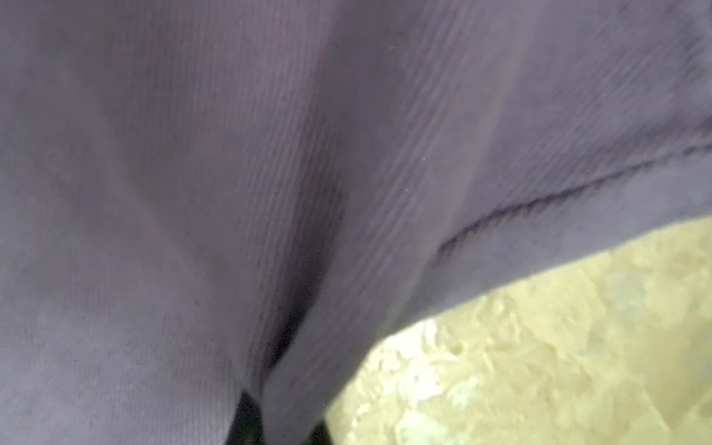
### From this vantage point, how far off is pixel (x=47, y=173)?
9.0 centimeters

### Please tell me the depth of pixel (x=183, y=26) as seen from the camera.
8.0 centimeters

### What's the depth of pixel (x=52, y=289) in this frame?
9.9 centimeters

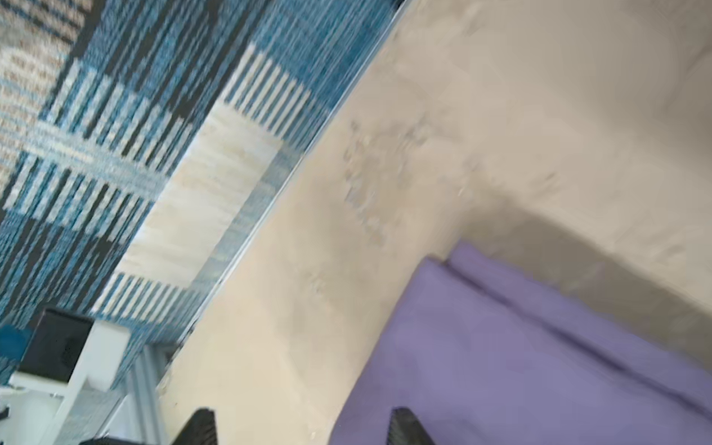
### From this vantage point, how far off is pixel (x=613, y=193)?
26.5 centimeters

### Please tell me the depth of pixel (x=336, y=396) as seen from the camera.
33.6 centimeters

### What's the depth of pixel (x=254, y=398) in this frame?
39.1 centimeters

